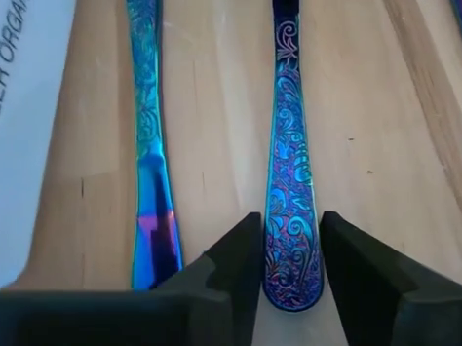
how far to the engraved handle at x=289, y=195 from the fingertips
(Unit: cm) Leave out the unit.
1.5
